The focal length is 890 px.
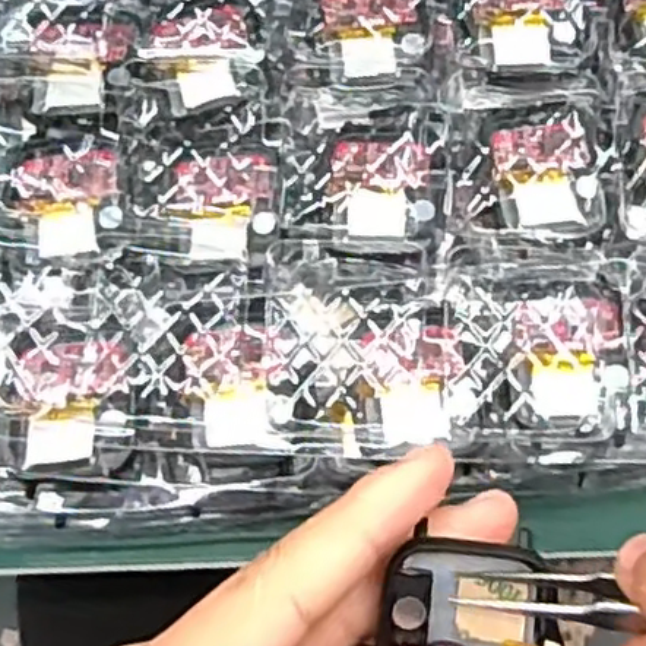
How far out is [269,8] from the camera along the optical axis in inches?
10.83

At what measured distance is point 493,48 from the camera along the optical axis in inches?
10.97

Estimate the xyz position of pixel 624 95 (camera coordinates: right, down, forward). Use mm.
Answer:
(93, -70, 263)

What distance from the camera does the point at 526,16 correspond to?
27.6cm

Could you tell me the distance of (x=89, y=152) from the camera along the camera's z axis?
270 mm

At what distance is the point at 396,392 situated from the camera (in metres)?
0.261

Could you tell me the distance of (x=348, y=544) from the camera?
0.624ft

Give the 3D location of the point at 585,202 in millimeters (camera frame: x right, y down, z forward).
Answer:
(80, -37, 263)

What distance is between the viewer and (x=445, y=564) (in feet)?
0.679

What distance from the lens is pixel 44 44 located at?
0.282m

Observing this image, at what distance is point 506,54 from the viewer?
0.278 metres
